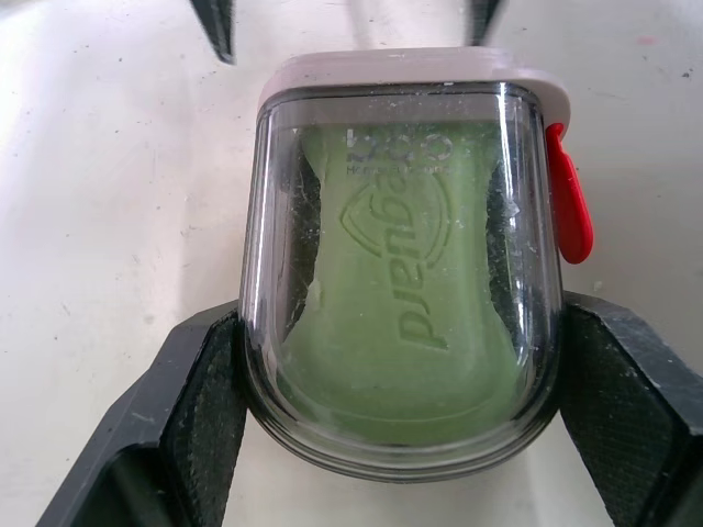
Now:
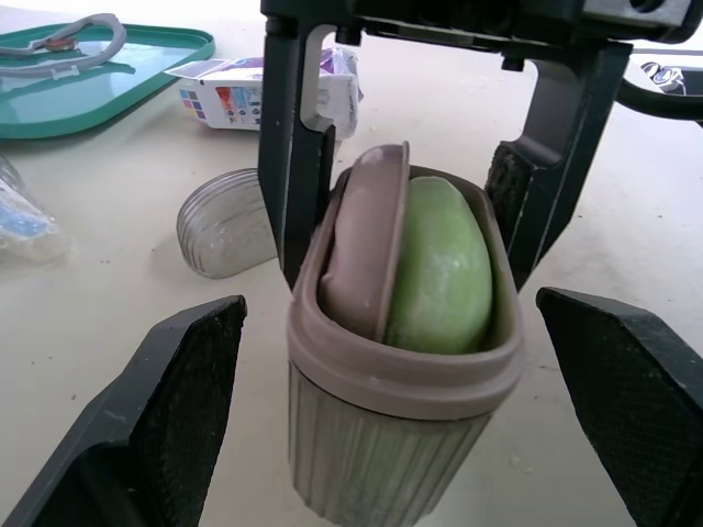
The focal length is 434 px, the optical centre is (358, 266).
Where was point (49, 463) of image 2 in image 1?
on the gripper
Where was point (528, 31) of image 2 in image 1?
out of view
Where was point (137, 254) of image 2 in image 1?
out of view
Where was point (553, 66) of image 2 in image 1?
out of view
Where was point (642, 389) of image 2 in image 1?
on the gripper
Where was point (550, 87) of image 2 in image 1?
out of view
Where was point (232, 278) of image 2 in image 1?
out of view
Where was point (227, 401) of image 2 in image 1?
on the gripper
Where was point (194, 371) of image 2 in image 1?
on the gripper
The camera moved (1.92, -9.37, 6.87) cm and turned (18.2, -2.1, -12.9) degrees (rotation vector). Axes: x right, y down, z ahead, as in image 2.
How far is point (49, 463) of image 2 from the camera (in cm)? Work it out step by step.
Match in image 1: it moves with the camera, so can't triangulate
Depth ≈ 5.5 cm
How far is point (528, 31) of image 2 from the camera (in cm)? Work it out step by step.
Match in image 1: out of view, so can't triangulate
Depth ≈ 8.1 cm
